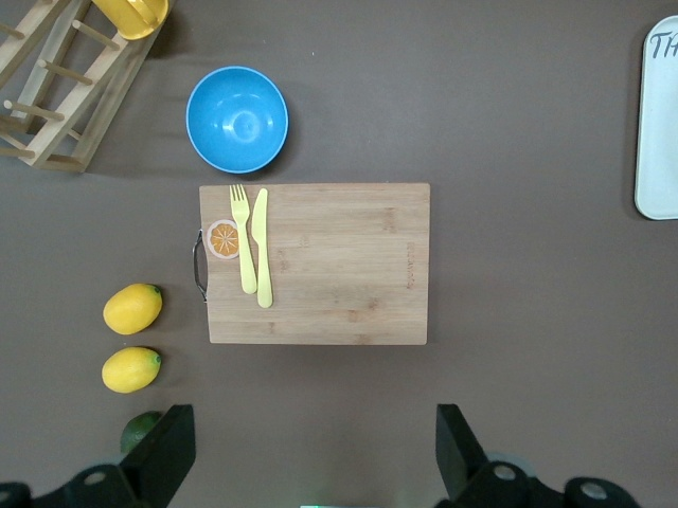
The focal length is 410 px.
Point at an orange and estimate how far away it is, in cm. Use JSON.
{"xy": [222, 233], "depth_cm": 59.2}
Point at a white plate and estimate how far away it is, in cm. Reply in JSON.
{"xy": [658, 129], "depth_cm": 56.1}
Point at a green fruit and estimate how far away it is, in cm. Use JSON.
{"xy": [140, 422], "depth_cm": 62.2}
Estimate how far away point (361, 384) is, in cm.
63.8
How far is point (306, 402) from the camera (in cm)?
64.7
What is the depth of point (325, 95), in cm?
57.2
